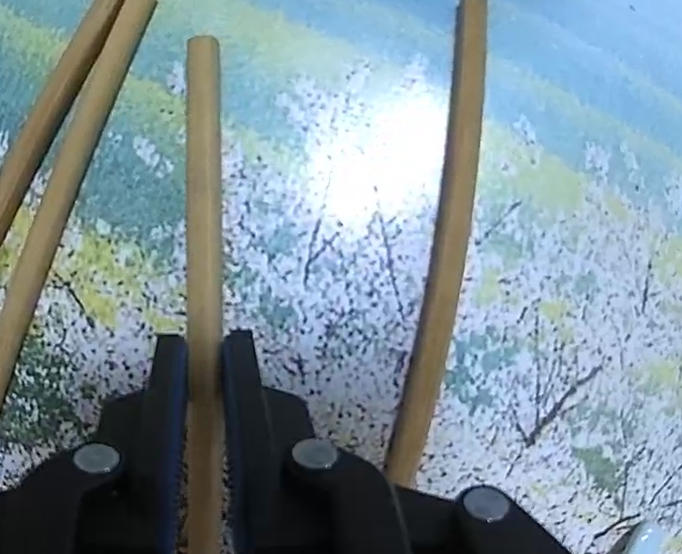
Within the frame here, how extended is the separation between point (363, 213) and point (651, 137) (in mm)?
89

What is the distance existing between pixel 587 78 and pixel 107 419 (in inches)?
5.71

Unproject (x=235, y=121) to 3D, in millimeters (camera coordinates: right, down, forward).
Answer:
(-26, -38, 132)

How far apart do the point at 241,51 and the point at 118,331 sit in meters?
0.078

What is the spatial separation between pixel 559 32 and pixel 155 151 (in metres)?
0.117

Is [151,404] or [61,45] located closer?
[151,404]

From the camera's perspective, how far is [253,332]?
0.130 metres

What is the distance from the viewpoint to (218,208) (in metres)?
0.130

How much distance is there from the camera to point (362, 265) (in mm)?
133

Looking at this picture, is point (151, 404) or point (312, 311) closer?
point (151, 404)

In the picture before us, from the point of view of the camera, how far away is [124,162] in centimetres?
13.0

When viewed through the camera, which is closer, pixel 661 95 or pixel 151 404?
pixel 151 404

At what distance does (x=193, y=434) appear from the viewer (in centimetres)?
12.7

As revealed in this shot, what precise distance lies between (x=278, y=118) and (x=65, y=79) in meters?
0.057

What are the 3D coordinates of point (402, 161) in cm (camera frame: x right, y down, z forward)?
(1.6, -2.8, 13.5)

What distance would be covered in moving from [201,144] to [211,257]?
0.028 m

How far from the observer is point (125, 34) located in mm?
128

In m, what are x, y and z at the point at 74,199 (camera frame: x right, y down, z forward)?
(-0.067, -0.019, 0.128)

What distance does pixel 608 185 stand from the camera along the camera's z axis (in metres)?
0.139

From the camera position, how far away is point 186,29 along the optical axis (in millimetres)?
132

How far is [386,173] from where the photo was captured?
5.29 inches
